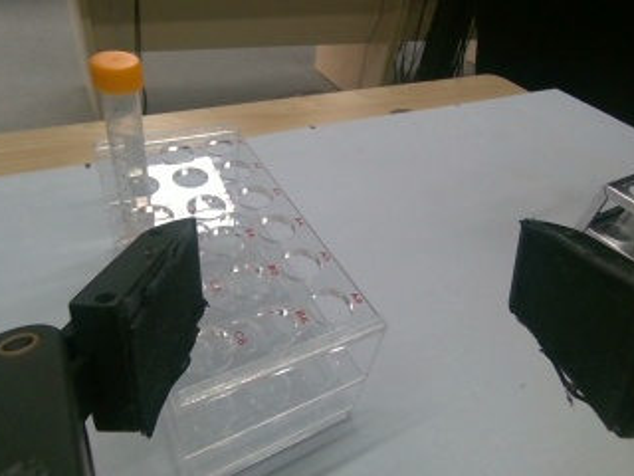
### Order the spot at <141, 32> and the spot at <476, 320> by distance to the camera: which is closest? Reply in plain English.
The spot at <476, 320> is in front.

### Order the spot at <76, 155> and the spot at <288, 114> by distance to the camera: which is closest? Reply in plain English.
The spot at <76, 155> is in front.

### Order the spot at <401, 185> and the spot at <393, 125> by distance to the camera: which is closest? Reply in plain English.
The spot at <401, 185> is in front.

